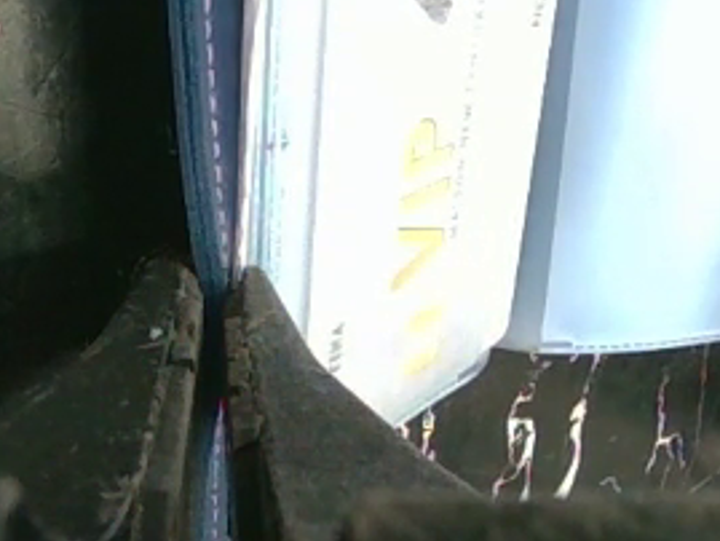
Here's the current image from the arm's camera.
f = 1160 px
Please determine how far apart the card holder @ column 196, row 33 and the point at column 86, row 290 are.
1. 7.8 centimeters
2. 2.2 centimeters
3. 4.2 centimeters

3

how far apart the point at column 598, row 113 and the point at column 598, row 255
1. 14.9 centimeters
2. 8.3 centimeters
3. 4.6 centimeters
4. 2.6 centimeters

4

What depth would a depth sensor at the camera report for the card holder @ column 196, row 33?
1. 2.6 centimeters
2. 12.2 centimeters
3. 1.2 centimeters
4. 5.6 centimeters

2

Estimate the distance between the camera and the point at column 598, row 255.
1. 10.3 centimeters
2. 38.2 centimeters
3. 19.8 centimeters
4. 5.3 centimeters

3

Which one is more distant from the lens: the point at column 341, row 92 or the point at column 675, row 137?
1. the point at column 675, row 137
2. the point at column 341, row 92

1

